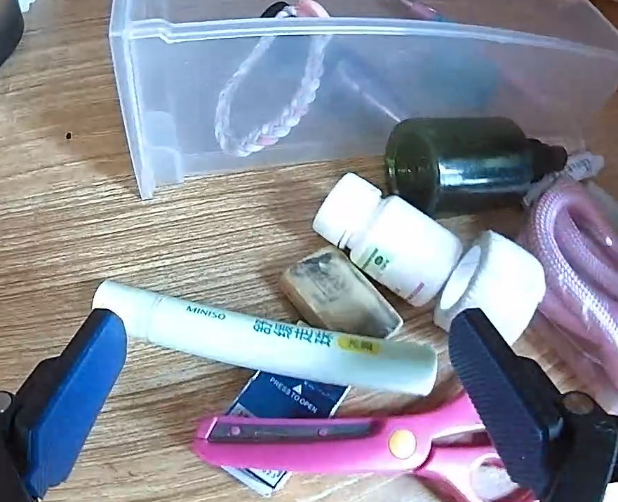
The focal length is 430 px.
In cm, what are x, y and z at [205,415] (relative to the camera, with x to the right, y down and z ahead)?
(-3.2, 5.3, 12.7)

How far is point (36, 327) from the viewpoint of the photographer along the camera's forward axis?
0.413ft

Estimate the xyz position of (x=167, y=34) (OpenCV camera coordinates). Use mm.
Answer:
(-36, -54, 95)

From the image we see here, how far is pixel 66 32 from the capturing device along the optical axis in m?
0.192

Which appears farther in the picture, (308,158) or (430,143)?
(308,158)

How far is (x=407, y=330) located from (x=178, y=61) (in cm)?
11.8

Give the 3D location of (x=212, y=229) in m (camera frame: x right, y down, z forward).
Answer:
(-0.036, -0.008, 0.158)

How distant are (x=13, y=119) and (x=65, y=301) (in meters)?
0.098

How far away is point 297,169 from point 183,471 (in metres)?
0.124

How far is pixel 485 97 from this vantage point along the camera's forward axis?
0.539ft

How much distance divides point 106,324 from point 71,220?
7.2 cm

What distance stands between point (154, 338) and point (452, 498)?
0.113 meters

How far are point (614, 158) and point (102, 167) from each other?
0.304 metres

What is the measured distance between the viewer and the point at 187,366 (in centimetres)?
13.3

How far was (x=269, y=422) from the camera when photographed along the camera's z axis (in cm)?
11.8

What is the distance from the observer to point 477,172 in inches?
6.00

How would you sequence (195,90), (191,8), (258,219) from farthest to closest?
(191,8)
(258,219)
(195,90)

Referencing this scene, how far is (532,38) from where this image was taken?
136 millimetres

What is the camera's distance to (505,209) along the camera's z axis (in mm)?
190

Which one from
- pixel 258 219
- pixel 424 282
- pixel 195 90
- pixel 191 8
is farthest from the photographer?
pixel 191 8

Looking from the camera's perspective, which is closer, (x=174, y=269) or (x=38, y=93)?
(x=174, y=269)

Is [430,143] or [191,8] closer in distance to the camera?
[430,143]

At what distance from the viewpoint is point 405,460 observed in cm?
11.9
